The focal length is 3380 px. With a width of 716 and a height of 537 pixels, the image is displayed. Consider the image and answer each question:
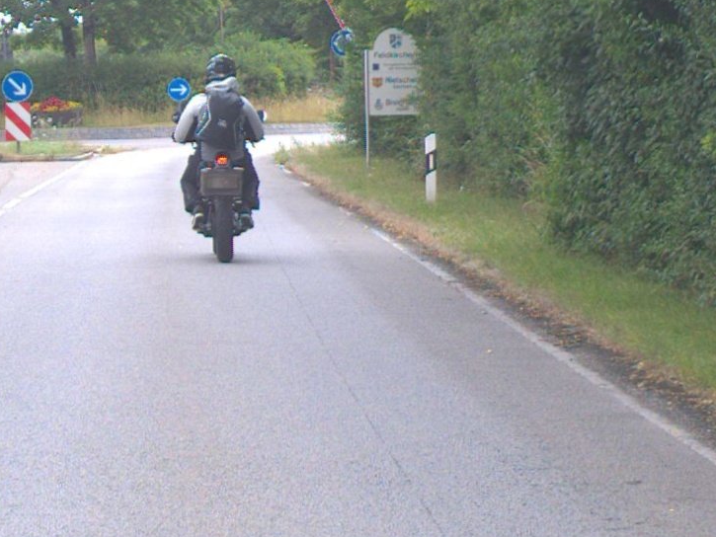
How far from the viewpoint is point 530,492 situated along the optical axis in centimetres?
1295

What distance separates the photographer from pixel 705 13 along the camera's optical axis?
2335cm

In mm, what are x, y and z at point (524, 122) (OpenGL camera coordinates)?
(2079, 1799, -42258)

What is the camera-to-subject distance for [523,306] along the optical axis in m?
23.7

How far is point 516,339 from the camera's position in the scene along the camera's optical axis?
68.0ft

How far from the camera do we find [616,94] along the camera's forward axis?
85.3 feet

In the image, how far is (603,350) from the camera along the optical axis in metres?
19.7

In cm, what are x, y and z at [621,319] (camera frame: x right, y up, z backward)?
(165, -31, -2137)

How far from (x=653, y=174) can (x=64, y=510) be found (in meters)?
14.3

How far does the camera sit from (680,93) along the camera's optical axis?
23561 millimetres

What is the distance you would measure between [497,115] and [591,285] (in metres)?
21.0

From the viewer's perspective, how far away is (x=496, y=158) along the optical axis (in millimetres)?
47977

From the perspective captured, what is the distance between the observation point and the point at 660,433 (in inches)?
596

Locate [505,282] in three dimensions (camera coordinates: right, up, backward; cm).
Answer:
(112, -11, -2608)
